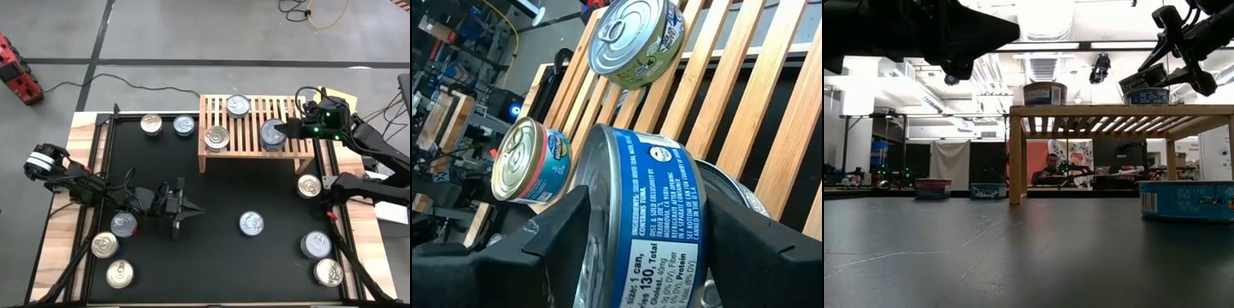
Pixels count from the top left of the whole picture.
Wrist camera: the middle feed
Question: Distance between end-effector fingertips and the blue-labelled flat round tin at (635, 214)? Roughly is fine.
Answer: 3 cm

